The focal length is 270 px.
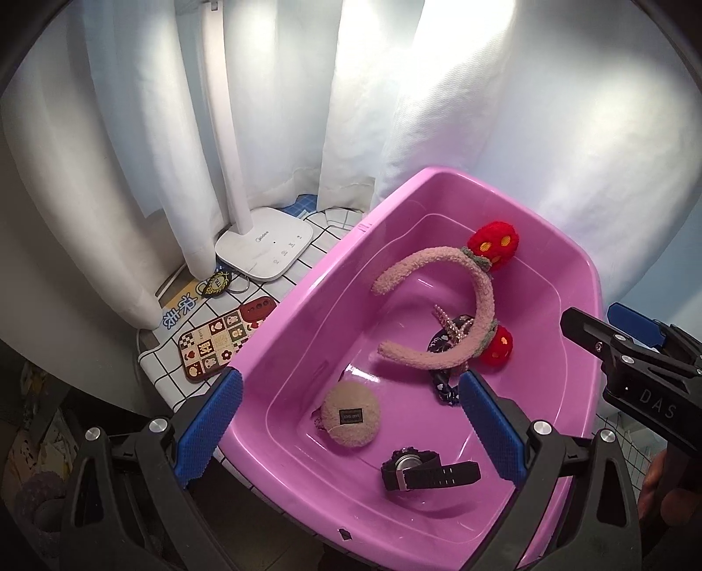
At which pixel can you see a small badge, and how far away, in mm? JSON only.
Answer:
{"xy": [216, 283], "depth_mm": 386}

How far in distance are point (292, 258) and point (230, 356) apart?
175 mm

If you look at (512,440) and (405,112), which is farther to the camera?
(405,112)

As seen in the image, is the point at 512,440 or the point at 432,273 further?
the point at 432,273

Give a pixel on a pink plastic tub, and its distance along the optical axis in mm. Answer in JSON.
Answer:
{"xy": [306, 307], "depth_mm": 178}

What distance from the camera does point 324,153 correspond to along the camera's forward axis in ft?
1.210

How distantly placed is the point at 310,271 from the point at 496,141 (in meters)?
0.290

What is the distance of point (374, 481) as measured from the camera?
0.260m

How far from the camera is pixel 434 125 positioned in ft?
0.733

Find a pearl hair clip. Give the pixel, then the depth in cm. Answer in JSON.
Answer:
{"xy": [460, 337], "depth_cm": 33.6}

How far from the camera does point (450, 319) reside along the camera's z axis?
1.182ft

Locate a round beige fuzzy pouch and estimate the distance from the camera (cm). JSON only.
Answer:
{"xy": [349, 414], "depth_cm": 26.6}

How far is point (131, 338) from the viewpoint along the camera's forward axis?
1.215 ft

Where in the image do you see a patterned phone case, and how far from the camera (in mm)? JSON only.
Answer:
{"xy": [219, 342], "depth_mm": 333}

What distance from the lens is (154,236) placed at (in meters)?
0.332

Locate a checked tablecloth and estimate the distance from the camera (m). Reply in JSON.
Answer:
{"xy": [175, 377], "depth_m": 0.300}

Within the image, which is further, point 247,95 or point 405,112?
point 247,95

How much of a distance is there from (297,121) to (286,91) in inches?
2.46

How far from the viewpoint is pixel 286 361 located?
18.9 centimetres

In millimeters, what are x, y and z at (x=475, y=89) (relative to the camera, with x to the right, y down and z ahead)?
(118, -193, 179)

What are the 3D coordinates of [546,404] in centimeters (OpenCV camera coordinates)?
(19.3, 10.9, 19.7)

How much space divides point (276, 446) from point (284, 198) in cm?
42.6

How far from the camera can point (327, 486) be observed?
0.161 meters
